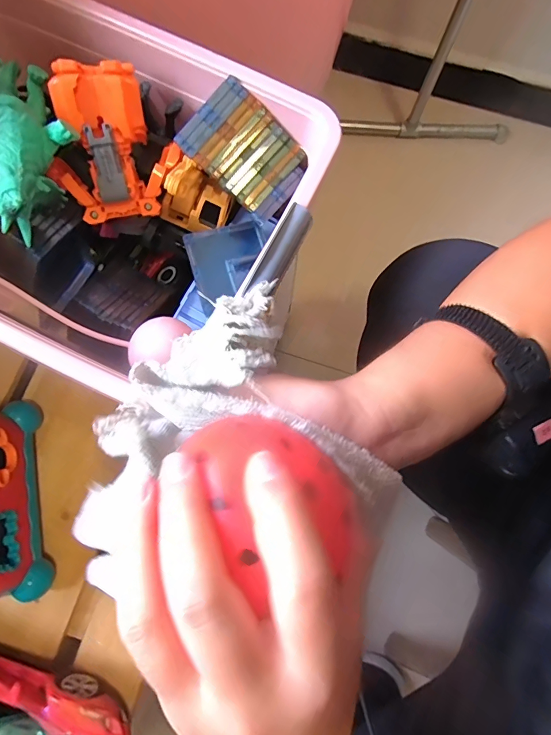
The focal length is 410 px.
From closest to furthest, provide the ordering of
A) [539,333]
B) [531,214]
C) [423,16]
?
[539,333]
[423,16]
[531,214]

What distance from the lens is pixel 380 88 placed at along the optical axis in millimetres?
1068

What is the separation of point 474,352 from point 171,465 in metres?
0.20

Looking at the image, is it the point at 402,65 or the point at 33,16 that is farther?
the point at 402,65

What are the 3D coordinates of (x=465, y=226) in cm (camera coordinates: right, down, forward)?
(57.4, -42.6, 124.1)

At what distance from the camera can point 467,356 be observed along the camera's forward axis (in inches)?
10.14

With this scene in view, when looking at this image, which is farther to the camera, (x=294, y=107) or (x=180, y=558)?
(x=294, y=107)

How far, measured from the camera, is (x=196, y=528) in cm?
15.4

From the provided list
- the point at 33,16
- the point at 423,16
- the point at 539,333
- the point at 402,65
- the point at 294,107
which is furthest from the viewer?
the point at 402,65

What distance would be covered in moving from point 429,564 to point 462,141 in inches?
38.38

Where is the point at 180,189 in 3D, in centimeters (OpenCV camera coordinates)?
(-7.2, -13.5, 31.2)

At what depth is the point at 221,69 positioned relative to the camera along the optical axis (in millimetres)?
337

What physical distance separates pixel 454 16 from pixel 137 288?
96.8cm

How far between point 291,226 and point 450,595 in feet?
2.22

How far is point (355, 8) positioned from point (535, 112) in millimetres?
509

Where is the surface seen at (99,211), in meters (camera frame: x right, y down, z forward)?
(-0.157, -0.139, 0.365)

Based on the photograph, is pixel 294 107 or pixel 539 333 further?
pixel 294 107

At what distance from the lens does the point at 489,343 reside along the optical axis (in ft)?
0.87

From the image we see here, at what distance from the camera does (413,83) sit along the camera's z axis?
41.44 inches

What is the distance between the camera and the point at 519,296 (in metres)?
0.27

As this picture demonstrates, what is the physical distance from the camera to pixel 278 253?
290 millimetres

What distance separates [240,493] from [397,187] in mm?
1179

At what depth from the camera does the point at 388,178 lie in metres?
1.13
